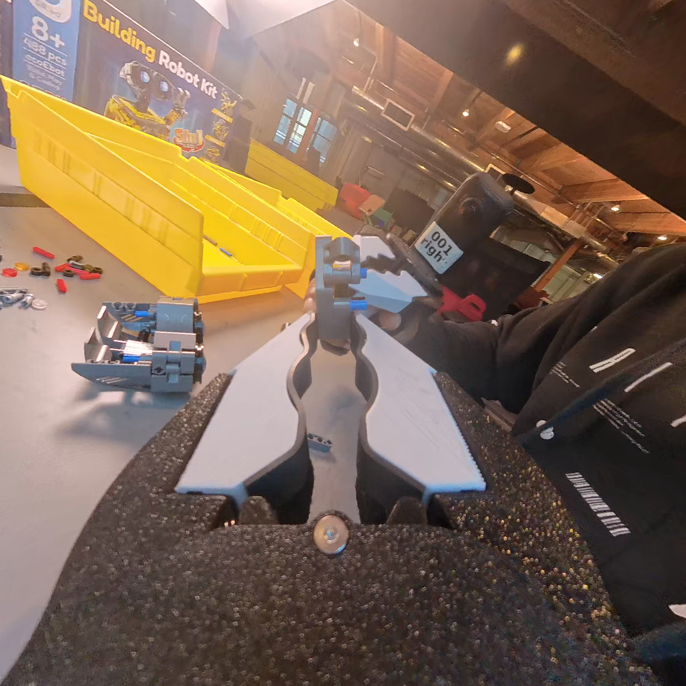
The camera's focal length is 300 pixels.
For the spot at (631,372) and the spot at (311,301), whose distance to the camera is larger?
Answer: The farther one is the spot at (311,301).
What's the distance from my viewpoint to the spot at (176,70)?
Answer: About 0.50 m from the camera.
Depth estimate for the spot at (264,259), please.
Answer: That's 0.47 m.
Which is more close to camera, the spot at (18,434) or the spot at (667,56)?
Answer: That would be the spot at (18,434).
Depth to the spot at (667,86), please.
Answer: 2.71 m.
